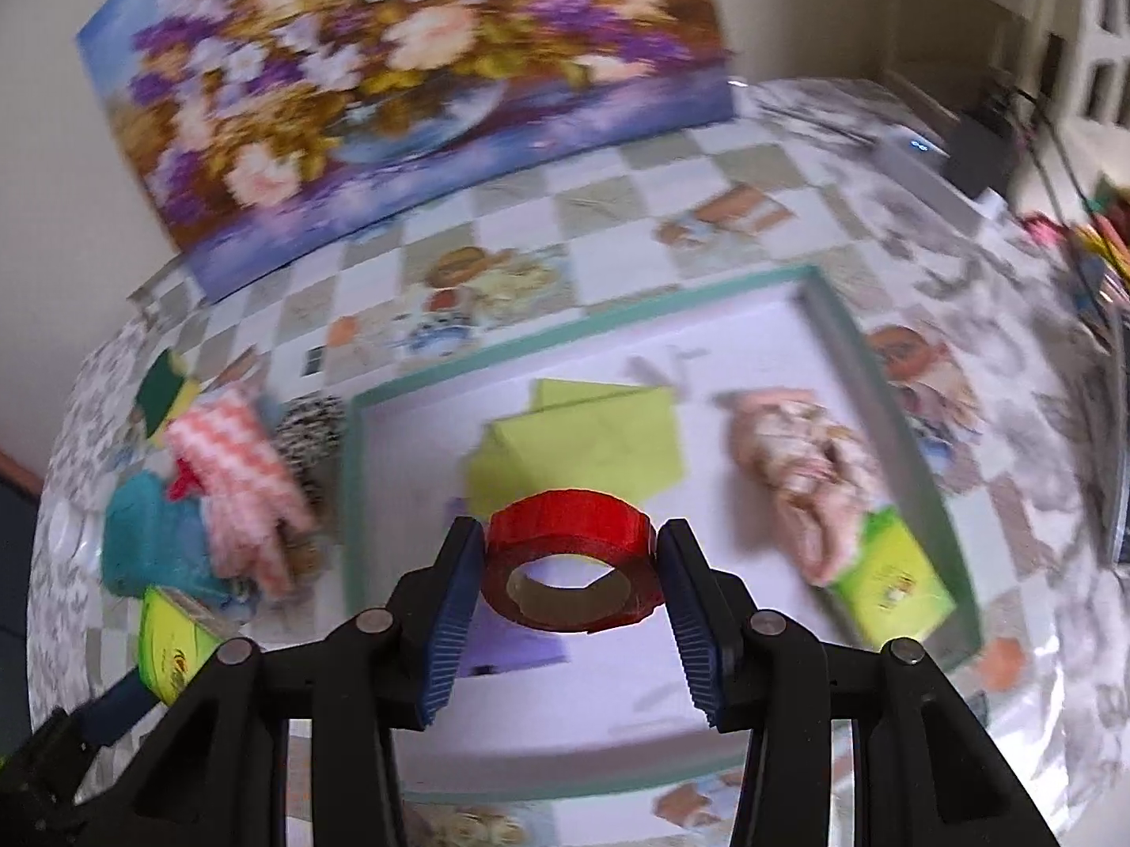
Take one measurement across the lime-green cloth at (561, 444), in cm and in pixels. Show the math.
Physical size ≈ 10.5 cm
Edge pixels: (473, 453), (677, 433)
Size in pixels = √((677 - 473)² + (453 - 433)²) = 205 px
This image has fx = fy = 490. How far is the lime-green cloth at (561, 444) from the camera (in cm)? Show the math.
Depth = focal length × physical size / size in pixels = 490 × 10.5 / 205 = 25.1 cm
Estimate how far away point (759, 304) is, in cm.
27.1
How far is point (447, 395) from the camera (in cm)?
29.3
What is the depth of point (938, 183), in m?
0.27
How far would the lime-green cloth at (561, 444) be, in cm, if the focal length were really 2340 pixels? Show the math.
Depth = focal length × physical size / size in pixels = 2340 × 10.5 / 205 = 119.9 cm
